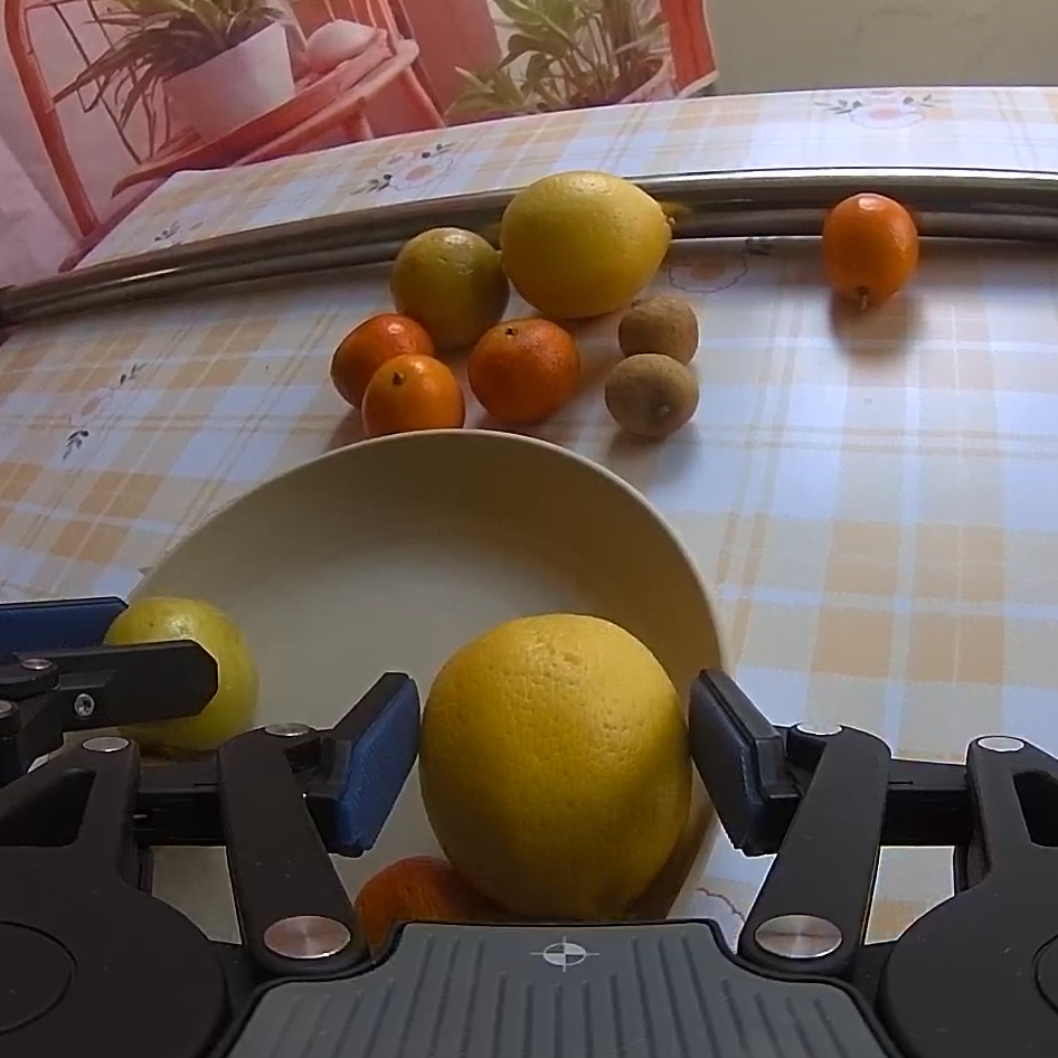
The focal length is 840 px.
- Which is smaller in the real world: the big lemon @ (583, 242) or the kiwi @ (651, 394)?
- the kiwi
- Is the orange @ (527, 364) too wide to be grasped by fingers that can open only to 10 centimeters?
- no
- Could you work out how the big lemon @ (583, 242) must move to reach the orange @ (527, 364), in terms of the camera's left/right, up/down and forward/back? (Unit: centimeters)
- 1.9 centimeters left, 4.7 centimeters down, 1.5 centimeters back
